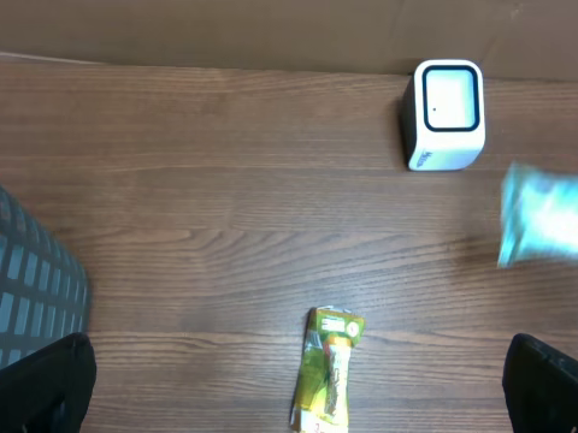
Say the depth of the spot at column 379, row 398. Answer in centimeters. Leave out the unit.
42.9
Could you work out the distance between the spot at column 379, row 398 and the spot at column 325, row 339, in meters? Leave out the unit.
0.092
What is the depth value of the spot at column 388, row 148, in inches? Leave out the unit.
21.4
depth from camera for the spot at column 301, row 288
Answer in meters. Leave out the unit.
0.469
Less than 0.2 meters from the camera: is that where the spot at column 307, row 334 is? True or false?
False.
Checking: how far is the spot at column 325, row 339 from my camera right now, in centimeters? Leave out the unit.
42.3
